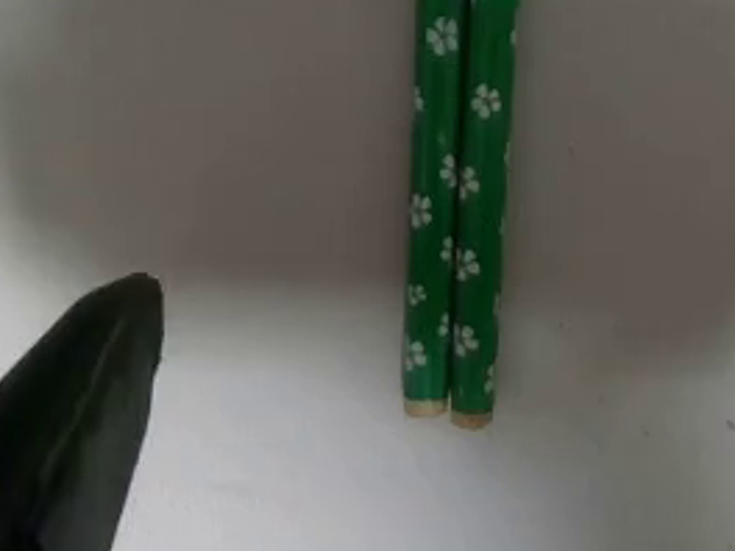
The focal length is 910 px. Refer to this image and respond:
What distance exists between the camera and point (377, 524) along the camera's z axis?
0.523 ft

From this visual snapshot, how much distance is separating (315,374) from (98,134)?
0.051 metres

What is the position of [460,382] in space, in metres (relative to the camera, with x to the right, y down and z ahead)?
(0.015, 0.017, 0.142)

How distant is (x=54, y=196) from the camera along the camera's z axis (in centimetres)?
14.7

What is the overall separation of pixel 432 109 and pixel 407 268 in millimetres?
25

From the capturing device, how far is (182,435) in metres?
0.157

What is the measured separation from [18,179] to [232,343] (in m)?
0.041

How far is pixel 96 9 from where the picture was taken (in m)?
0.140

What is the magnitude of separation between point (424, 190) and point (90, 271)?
2.20 inches

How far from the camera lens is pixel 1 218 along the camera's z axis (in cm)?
14.8

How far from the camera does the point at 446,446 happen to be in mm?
155

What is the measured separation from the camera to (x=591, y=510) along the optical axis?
0.157m

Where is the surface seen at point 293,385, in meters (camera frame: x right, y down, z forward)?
(-0.012, 0.019, 0.154)

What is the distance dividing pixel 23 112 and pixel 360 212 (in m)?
0.053

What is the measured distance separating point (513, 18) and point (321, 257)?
47 millimetres

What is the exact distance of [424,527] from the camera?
6.26 inches

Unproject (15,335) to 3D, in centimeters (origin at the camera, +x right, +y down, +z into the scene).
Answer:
(-5.7, 1.0, 15.3)

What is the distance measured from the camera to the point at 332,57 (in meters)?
0.140
